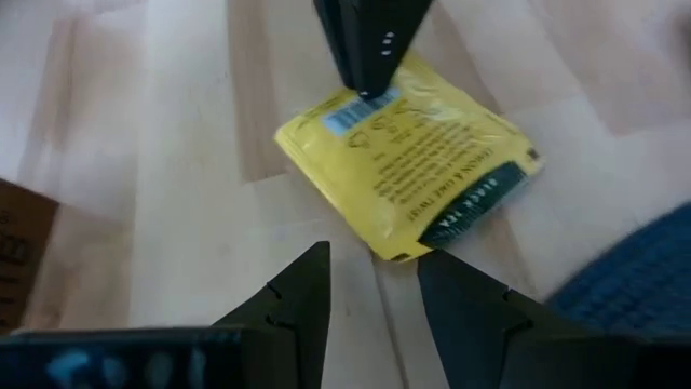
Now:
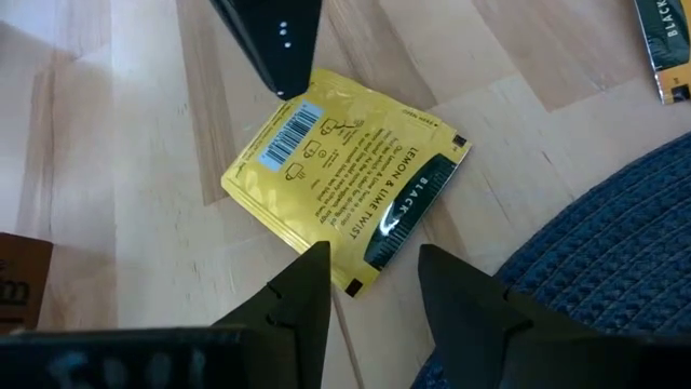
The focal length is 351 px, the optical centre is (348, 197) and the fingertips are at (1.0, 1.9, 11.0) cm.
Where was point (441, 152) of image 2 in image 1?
[514, 160]
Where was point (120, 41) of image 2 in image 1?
[156, 3]
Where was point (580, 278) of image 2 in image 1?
[646, 303]
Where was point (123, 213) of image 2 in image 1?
[146, 180]
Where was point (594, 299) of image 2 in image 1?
[659, 326]
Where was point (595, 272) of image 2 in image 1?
[662, 299]
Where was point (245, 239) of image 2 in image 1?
[288, 223]
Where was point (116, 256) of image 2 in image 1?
[134, 224]
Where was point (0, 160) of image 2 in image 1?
[1, 107]
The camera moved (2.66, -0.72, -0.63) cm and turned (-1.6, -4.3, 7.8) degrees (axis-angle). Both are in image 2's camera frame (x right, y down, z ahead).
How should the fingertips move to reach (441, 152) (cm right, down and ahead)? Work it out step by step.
In image 1: (514, 160)
Lens distortion: small
Corrected for the turn = (514, 160) rotated by (1.6, 4.3, -7.8) degrees = (541, 123)
Shift in x = 541 - 441 = 100 px
Pixels from centre = 541 - 348 = 193 px
Depth = (focal length · move right - pixels from centre · move ahead) / shift = (351 · 2.66 - 193 · (-0.63)) / 100 = (933.66 - (-121.59)) / 100 = 1055.25 / 100 = 10.6 cm
Right of the camera = (x - centre x) · depth / focal length = (441 - 348) · 10.6 / 351 = 2.8 cm
Down from the camera = (y - centre y) · depth / focal length = (152 - 197) · 10.6 / 351 = -1.4 cm
From the fingertips = (right, down, depth) - fingertips = (2.8, -1.4, 10.6) - (1.0, 1.9, 11.0) = (1.8, -3.3, -0.4) cm
Would closing now pinch that exact spot? no
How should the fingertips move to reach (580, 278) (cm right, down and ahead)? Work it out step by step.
In image 1: (646, 303)
Lens distortion: small
Corrected for the turn = (646, 303) rotated by (1.6, 4.3, -7.8) degrees = (704, 254)
Shift in x = 704 - 580 = 124 px
Pixels from centre = 704 - 348 = 356 px
Depth = (focal length · move right - pixels from centre · move ahead) / shift = (351 · 2.66 - 356 · (-0.63)) / 124 = (933.66 - (-224.28)) / 124 = 1157.94 / 124 = 9.3 cm
Right of the camera = (x - centre x) · depth / focal length = (580 - 348) · 9.3 / 351 = 6.1 cm
Down from the camera = (y - centre y) · depth / focal length = (278 - 197) · 9.3 / 351 = 2.1 cm
From the fingertips = (right, down, depth) - fingertips = (6.1, 2.1, 9.3) - (1.0, 1.9, 11.0) = (5.1, 0.2, -1.7) cm
Would closing now pinch that exact spot? no
